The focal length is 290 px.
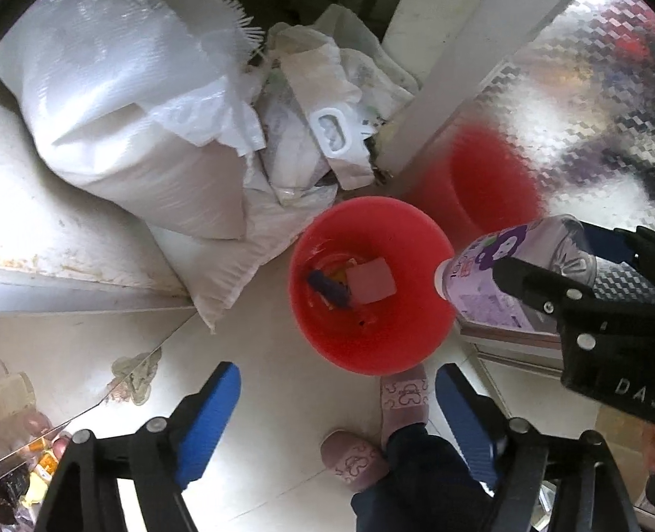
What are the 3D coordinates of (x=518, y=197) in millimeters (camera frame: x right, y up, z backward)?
(189, 72, -240)

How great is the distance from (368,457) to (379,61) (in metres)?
0.662

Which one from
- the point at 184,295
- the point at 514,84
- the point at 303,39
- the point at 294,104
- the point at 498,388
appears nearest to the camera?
the point at 514,84

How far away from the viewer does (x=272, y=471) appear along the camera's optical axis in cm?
52.9

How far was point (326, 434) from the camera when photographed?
555 millimetres

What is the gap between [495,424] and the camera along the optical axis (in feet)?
0.223

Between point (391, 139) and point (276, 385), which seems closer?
point (391, 139)

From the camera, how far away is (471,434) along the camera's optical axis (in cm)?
7.3

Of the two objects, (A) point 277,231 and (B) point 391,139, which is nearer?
(B) point 391,139

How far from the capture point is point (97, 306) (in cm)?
16.8

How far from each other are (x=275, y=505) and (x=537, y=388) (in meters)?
0.631

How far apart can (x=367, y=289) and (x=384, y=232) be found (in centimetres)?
12.5

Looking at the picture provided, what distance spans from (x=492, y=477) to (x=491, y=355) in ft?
1.707

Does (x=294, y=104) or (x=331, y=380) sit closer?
(x=294, y=104)

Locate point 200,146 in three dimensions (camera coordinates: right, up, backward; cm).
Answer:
(-9.3, 8.9, -18.6)

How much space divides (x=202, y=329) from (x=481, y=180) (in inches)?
21.52

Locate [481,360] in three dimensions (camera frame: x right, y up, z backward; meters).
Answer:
(0.343, -0.207, -0.560)

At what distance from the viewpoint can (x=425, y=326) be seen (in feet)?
1.235

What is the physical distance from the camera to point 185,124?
0.164 m

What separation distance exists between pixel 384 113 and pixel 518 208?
188mm

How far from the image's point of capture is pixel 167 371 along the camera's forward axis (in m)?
0.524

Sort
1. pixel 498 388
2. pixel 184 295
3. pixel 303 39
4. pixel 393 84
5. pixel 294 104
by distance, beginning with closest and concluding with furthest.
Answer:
pixel 303 39
pixel 393 84
pixel 294 104
pixel 184 295
pixel 498 388

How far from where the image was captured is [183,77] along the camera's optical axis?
0.136 metres
